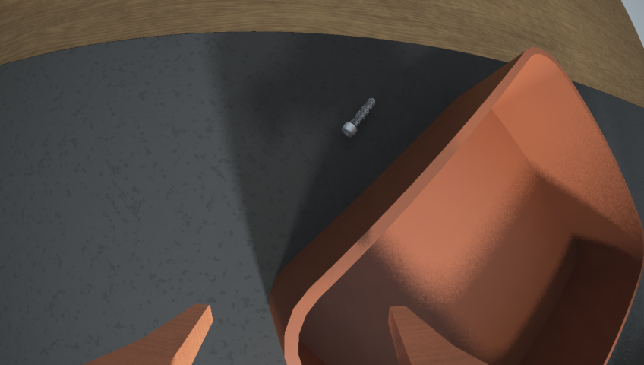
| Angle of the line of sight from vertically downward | 16 degrees |
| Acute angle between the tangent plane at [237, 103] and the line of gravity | 90 degrees |
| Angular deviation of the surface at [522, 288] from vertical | 90 degrees |
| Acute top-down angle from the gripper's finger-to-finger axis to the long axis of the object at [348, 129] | 52 degrees |
